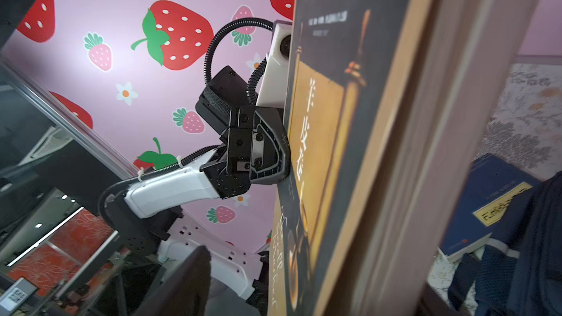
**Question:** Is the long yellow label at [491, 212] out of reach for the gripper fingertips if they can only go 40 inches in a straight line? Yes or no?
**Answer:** No.

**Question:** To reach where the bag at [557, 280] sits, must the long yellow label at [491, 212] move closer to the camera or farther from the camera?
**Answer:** Closer.

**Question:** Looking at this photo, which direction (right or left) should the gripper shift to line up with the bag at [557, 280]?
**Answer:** Right.

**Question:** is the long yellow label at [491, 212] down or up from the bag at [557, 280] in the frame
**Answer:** Up.

